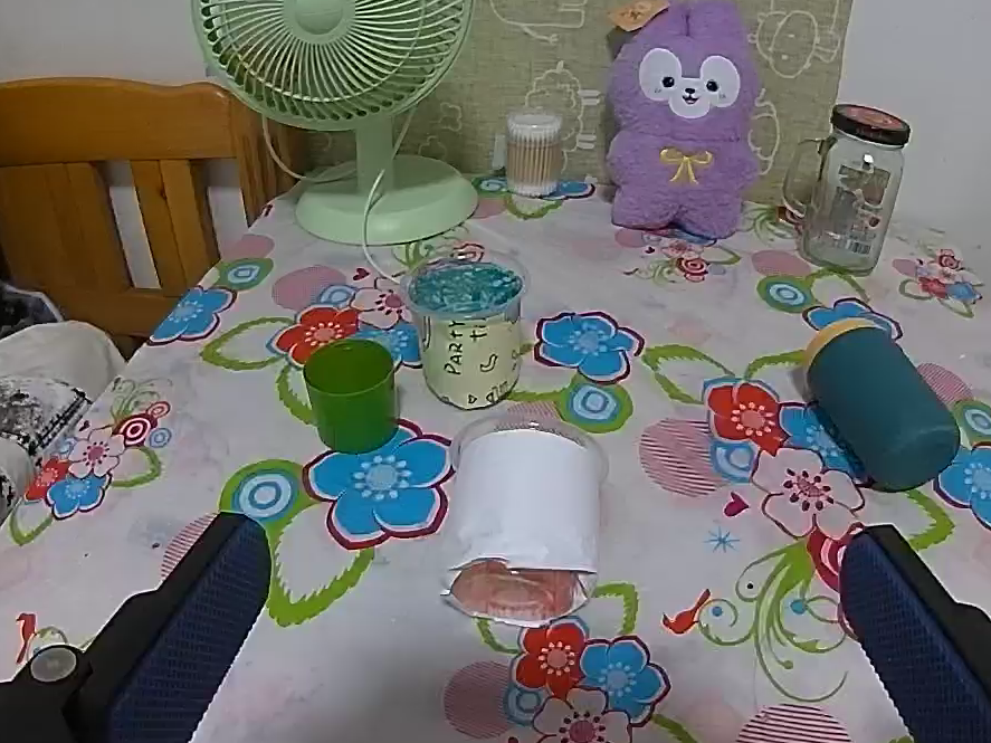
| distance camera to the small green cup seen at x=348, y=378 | 39 centimetres |
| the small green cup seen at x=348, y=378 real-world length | 7 centimetres |
